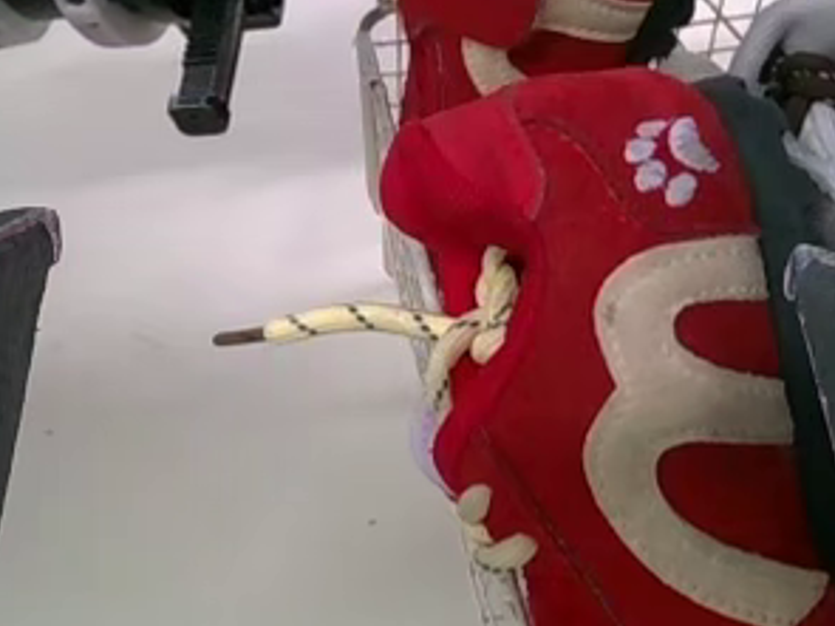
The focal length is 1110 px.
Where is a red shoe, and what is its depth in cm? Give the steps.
Pixel: (621, 434)
Edge pixels: (440, 472), (782, 394)
Size in the image = √((782 - 440)² + (472 - 394)²) = 351 px
Actual size ≈ 5.9 cm
Distance from the camera = focal length × actual size / size in the image = 1110 × 5.9 / 351 = 18.7 cm
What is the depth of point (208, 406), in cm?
34.8
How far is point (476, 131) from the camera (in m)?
0.197
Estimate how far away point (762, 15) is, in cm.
21.7
